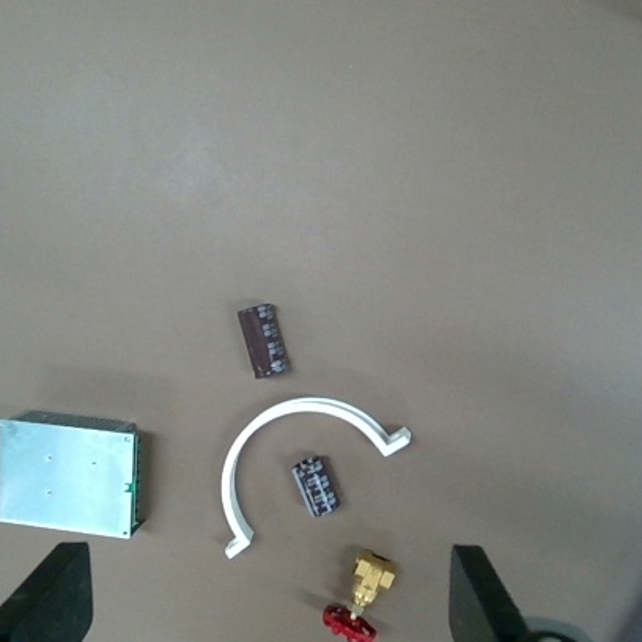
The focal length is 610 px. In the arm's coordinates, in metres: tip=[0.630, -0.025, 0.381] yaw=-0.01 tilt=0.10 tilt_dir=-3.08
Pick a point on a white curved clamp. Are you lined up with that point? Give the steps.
White curved clamp: at (354, 416)
Going straight down, the gripper lands at: (339, 376)
Gap right in the picture ≈ 0.014 m
Gap up in the picture ≈ -0.032 m
Picture right, in the arm's axes = (cos(yaw), sin(yaw)) = (cos(-0.01), sin(-0.01)) = (1.000, -0.010)
Picture up, in the arm's axes = (-sin(yaw), cos(yaw)) = (0.010, 1.000)
Move = gap right × picture right + gap up × picture up = 0.014 × (1.000, -0.010) + (-0.032) × (0.010, 1.000) = (0.014, -0.032) m
New position = tip + move = (0.630, -0.025) + (0.014, -0.032) = (0.644, -0.057) m
Distance to move = √(0.014² + (-0.032)²) = 0.035 m
Lined up (within 0.02 m)? 0.035 ≥ 0.02, so no
